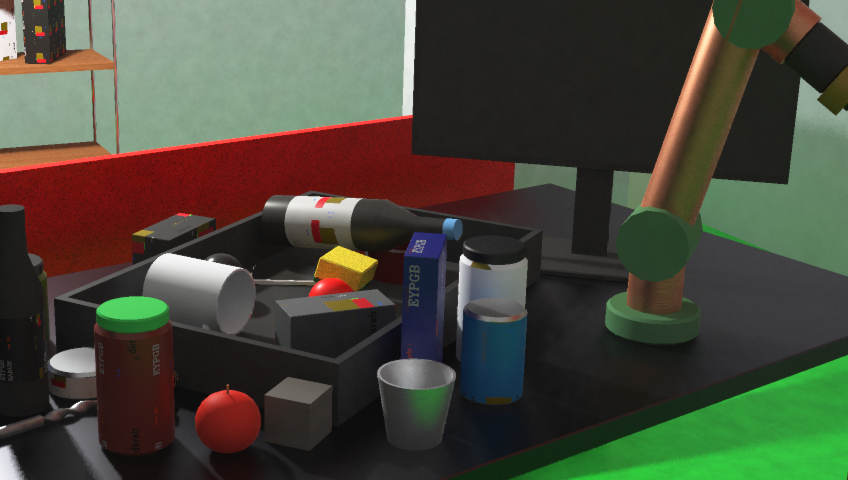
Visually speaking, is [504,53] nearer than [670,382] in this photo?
No

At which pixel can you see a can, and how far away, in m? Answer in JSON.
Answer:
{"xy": [73, 374], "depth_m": 1.502}

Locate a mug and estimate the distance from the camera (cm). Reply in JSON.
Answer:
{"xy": [201, 292], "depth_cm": 165.8}

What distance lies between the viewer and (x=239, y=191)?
2.220 meters

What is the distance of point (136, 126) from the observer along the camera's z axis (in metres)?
5.203

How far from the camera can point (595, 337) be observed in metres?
1.760

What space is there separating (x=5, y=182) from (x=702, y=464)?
79.27 inches

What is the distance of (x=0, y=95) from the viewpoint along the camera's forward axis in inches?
193.83

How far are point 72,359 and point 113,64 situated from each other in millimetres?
1707

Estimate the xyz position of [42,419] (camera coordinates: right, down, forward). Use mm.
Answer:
(-414, 195, 1442)

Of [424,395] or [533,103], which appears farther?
[533,103]

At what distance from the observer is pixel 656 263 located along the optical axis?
1715 mm

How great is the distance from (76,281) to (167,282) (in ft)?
0.923

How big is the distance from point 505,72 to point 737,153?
1.198 ft

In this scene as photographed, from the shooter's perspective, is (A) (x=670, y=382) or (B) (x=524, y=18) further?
(B) (x=524, y=18)

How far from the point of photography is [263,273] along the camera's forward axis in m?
1.930

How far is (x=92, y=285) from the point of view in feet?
5.466

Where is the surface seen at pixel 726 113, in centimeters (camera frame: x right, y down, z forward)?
(37.8, -15.8, 165.9)

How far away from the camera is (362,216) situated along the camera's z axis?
1.879 m
